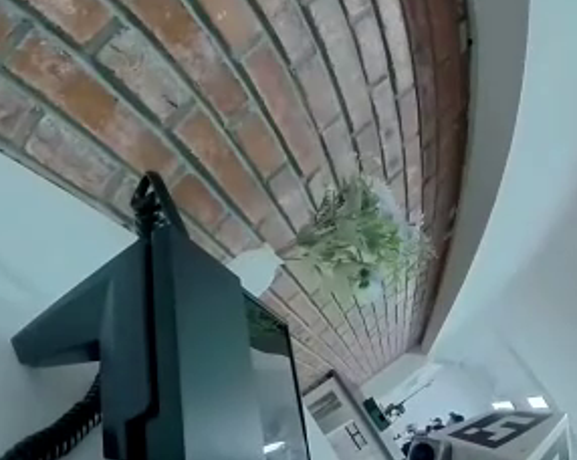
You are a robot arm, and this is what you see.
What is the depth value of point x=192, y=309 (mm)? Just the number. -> 80
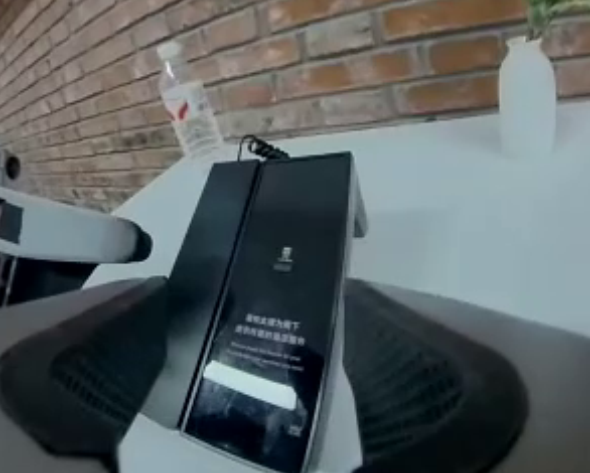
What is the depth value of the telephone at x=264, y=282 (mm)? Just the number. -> 188
